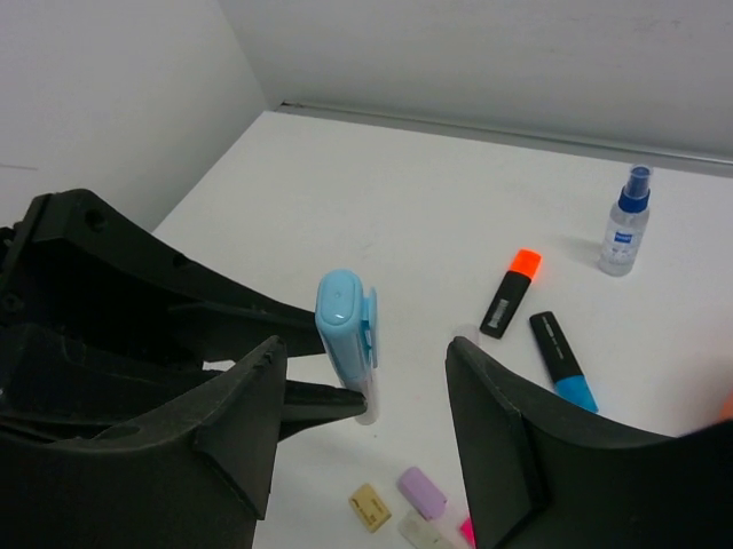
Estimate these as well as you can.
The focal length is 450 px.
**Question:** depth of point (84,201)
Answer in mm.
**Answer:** 139

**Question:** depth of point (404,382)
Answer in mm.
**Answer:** 445

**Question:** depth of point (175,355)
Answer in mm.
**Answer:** 188

